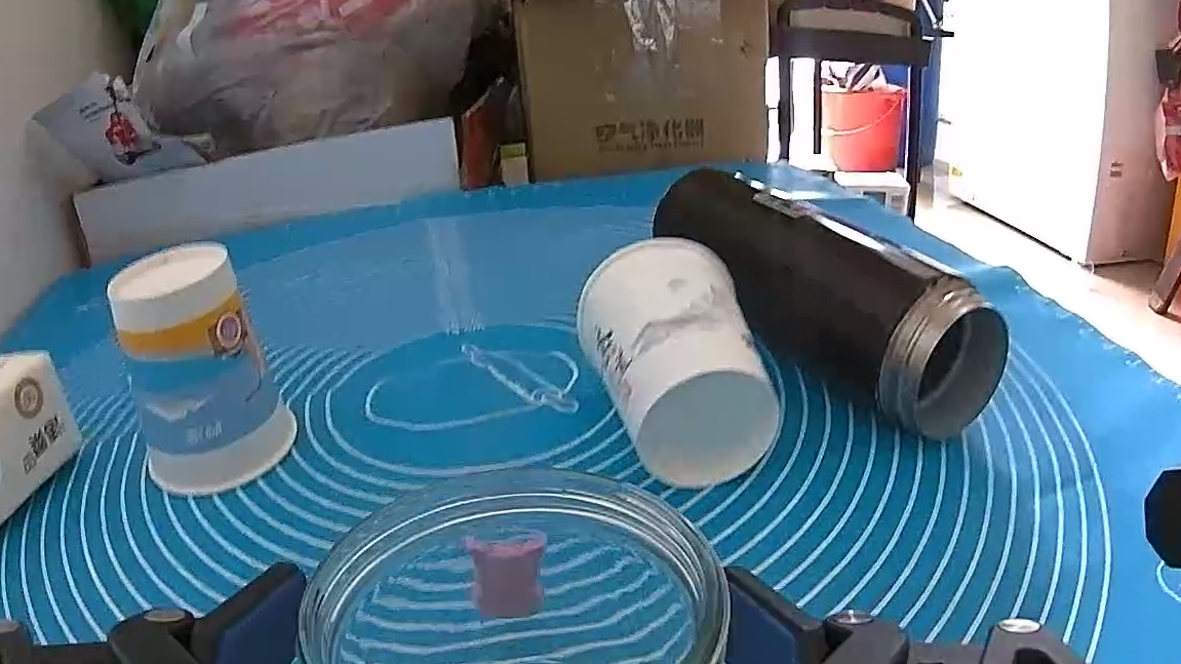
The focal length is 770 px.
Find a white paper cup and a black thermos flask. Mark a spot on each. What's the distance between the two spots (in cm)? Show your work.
White paper cup: at (658, 317), depth ≈ 25.8 cm
Black thermos flask: at (863, 312), depth ≈ 26.1 cm
Offset in the image plane ≈ 7.9 cm
Depth offset = 26.1 − 25.8 = 0.3 cm
Total distance = √(offset in the image plane² + depth offset²) = √(7.9² + 0.3²) = 7.9 cm
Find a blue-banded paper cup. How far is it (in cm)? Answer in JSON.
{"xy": [213, 419], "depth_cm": 27.6}
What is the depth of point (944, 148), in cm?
196.5
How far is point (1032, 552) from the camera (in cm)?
20.5
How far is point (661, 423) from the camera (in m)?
0.244
